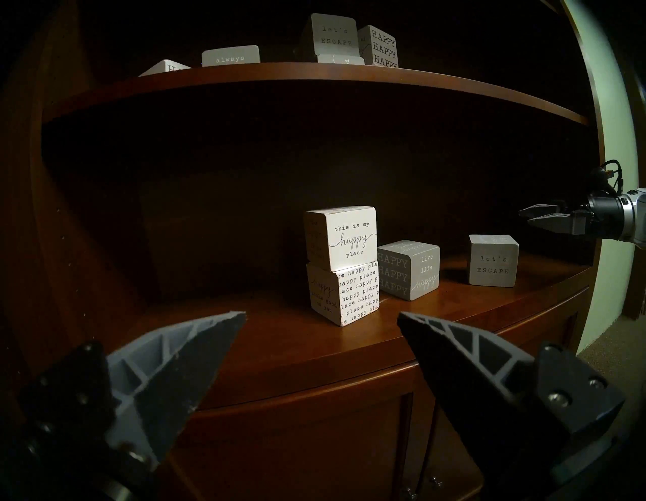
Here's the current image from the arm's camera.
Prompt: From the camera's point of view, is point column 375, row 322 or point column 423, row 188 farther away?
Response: Point column 423, row 188

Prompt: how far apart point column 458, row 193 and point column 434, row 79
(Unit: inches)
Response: 17.0 in

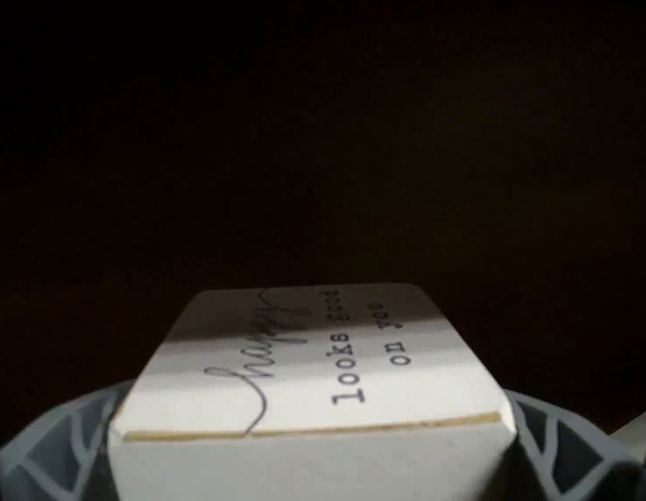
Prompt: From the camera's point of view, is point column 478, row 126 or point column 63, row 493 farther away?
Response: Point column 478, row 126

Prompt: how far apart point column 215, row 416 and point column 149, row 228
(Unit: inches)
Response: 9.5 in

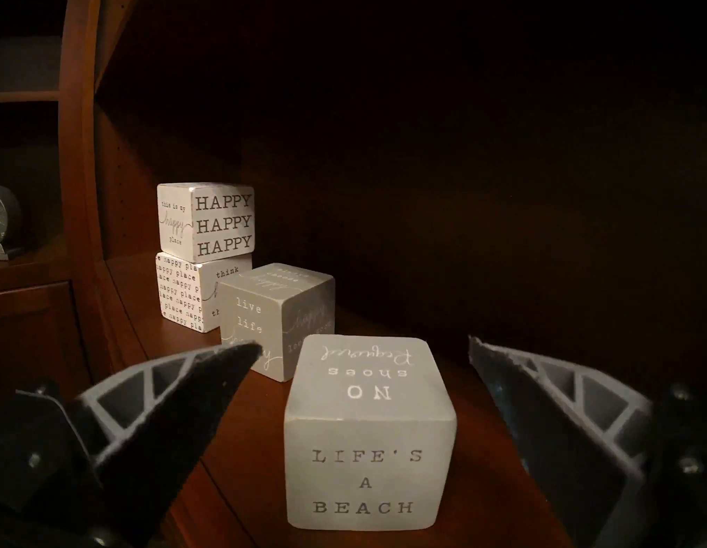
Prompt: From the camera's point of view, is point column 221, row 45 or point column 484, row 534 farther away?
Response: Point column 221, row 45

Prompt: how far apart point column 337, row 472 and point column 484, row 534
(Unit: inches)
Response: 3.5 in

